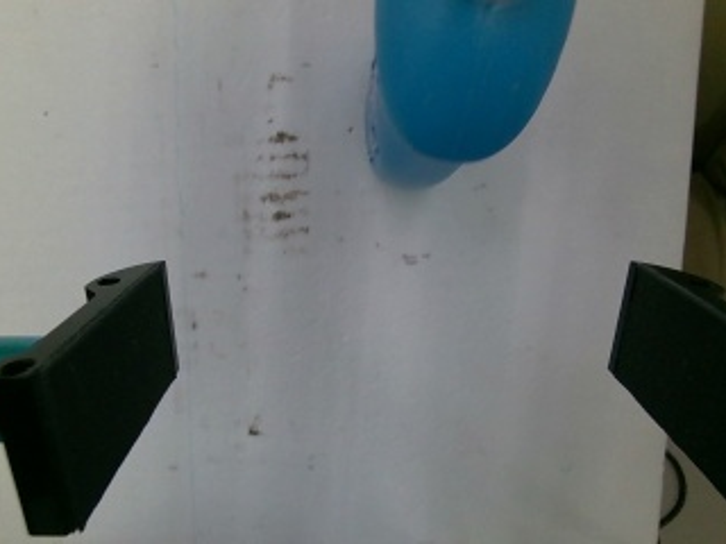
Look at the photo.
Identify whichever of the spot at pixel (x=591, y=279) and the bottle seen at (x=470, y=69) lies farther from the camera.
the spot at pixel (x=591, y=279)

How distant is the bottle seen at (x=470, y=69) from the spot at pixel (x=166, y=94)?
21.8 centimetres

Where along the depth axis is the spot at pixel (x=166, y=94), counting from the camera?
28.1 centimetres

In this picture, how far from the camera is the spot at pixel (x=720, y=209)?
41.5 centimetres

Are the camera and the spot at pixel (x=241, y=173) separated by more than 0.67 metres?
no

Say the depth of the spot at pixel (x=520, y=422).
30.4 centimetres

